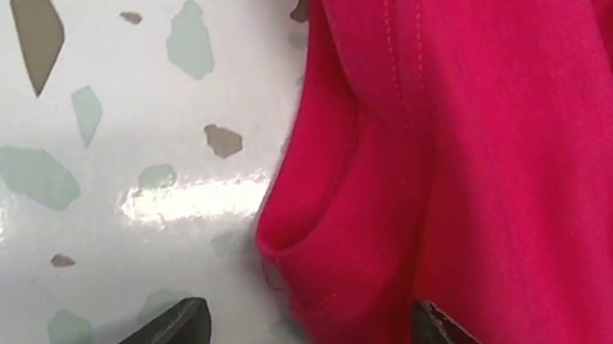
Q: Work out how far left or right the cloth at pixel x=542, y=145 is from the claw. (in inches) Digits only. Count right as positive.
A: +2.5
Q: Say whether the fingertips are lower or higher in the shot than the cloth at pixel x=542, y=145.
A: lower
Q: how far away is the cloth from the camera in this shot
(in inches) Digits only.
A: 6.1
